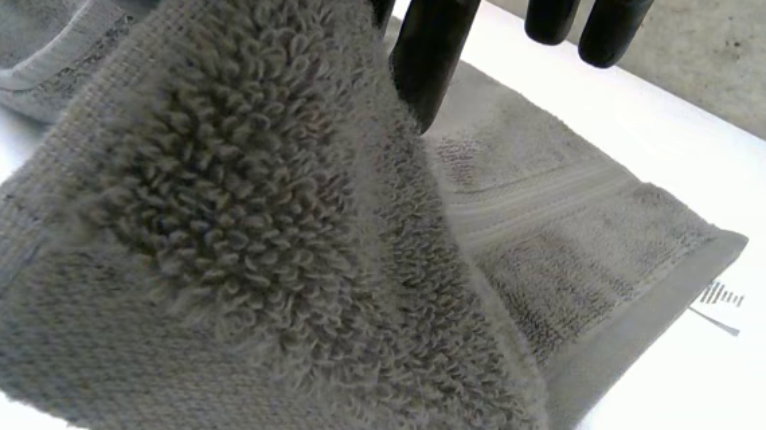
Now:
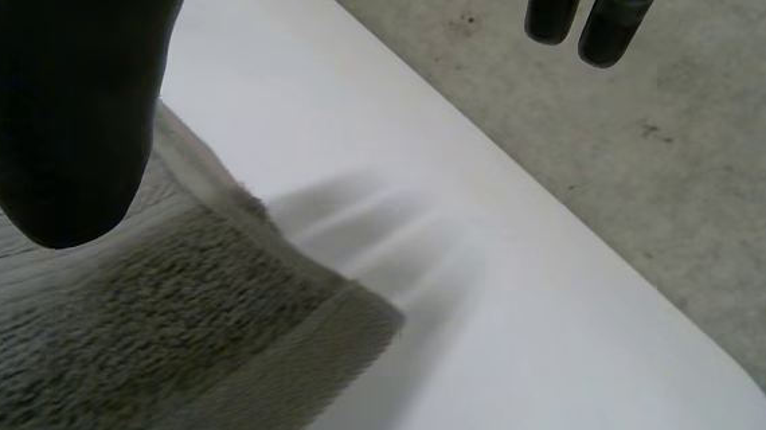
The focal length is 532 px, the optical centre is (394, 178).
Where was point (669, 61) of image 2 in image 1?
out of view
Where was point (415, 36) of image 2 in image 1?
[680, 70]
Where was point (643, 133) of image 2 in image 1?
out of view
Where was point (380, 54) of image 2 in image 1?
[653, 93]
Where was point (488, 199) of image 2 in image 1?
out of view
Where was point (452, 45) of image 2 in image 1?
[720, 70]
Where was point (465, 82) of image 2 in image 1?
[740, 100]
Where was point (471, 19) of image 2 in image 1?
[736, 44]
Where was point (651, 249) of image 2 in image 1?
out of view
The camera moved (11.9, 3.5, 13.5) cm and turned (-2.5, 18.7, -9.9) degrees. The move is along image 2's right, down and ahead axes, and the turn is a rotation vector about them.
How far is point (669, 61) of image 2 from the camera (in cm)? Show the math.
In image 1: out of view, so can't triangulate
Depth ≈ 47.0 cm
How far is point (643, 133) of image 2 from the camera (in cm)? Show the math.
In image 1: out of view, so can't triangulate
Depth ≈ 48.9 cm
